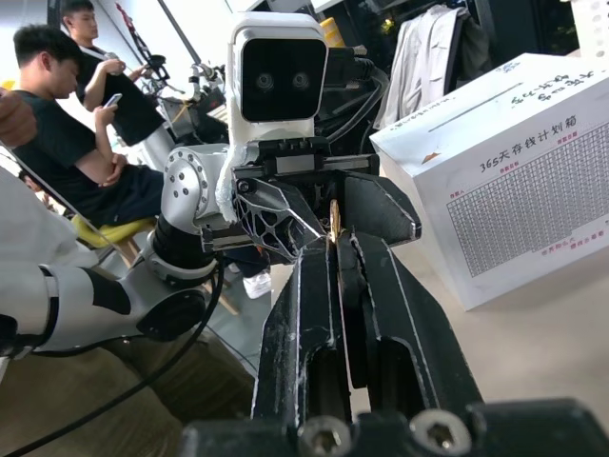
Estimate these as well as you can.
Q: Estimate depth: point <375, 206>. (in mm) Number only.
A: 160
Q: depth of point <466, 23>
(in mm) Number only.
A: 1195
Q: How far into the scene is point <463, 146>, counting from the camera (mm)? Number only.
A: 268
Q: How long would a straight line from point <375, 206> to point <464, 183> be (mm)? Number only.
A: 144
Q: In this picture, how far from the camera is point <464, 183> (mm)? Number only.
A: 272
